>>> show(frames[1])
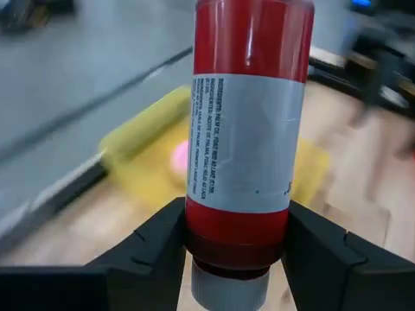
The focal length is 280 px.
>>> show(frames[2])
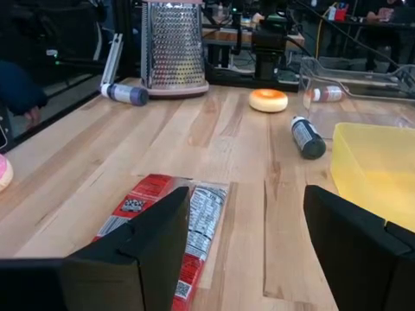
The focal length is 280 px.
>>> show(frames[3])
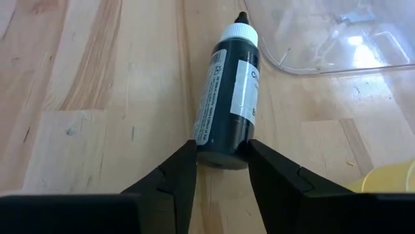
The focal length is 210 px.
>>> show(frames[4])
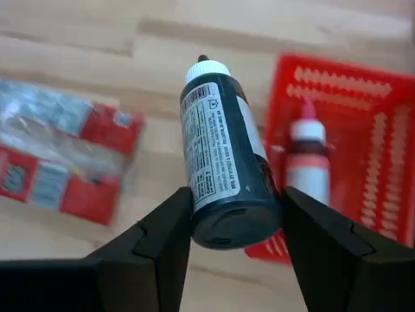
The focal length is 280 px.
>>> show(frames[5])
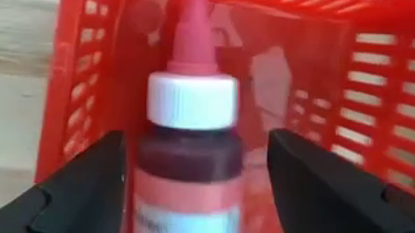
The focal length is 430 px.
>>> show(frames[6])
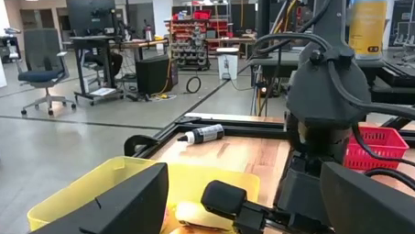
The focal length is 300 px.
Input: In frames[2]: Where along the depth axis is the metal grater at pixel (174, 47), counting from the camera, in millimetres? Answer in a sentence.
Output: The depth of the metal grater at pixel (174, 47) is 583 mm.
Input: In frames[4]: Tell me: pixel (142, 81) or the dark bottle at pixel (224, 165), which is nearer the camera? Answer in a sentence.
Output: Between pixel (142, 81) and the dark bottle at pixel (224, 165), the one that comes first in depth is the dark bottle at pixel (224, 165).
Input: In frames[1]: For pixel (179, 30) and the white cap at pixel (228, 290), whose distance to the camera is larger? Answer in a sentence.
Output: Given pixel (179, 30) and the white cap at pixel (228, 290), the farther one from the lens is pixel (179, 30).
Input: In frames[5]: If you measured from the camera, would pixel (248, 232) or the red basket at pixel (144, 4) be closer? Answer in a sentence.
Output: Looking at pixel (248, 232) and the red basket at pixel (144, 4), what sits nearer the lens is the red basket at pixel (144, 4).
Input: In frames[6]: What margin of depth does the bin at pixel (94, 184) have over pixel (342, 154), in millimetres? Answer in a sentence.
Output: The bin at pixel (94, 184) is more remote from the camera than pixel (342, 154) by 195 mm.
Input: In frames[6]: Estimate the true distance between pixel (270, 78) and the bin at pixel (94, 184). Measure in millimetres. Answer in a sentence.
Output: A straight line from pixel (270, 78) to the bin at pixel (94, 184) would be 782 mm long.
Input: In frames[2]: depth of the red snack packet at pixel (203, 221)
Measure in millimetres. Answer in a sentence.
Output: The depth at the red snack packet at pixel (203, 221) is 287 mm.
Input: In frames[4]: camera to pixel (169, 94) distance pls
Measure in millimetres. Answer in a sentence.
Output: The range from the camera to pixel (169, 94) is 273 mm.
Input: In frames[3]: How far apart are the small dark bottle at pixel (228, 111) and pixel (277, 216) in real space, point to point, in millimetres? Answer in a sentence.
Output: The Euclidean distance from the small dark bottle at pixel (228, 111) to pixel (277, 216) measures 54 mm.
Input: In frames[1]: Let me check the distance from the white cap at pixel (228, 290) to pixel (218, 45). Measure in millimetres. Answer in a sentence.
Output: In the real scene, the white cap at pixel (228, 290) and pixel (218, 45) are separated by 70 mm, point to point.
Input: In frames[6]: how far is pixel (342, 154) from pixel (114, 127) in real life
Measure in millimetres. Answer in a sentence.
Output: Pixel (114, 127) and pixel (342, 154) are 3405 mm apart.
